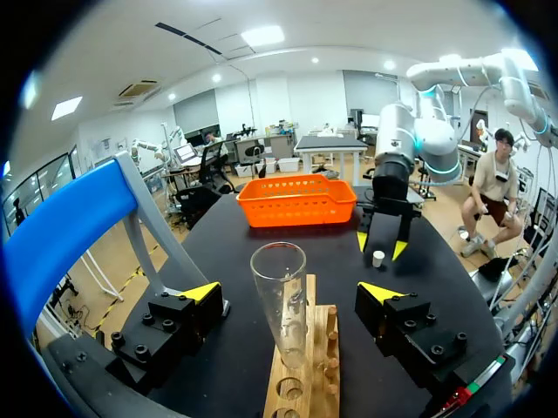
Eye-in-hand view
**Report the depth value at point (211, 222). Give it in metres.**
approximately 0.533 m

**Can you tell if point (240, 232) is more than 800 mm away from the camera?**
no

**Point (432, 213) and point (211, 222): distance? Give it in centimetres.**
approximately 236.5 cm

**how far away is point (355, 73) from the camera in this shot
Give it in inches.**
approximately 147.3 in

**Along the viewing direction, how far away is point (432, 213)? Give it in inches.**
approximately 69.9 in

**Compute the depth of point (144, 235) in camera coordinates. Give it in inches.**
approximately 81.9 in

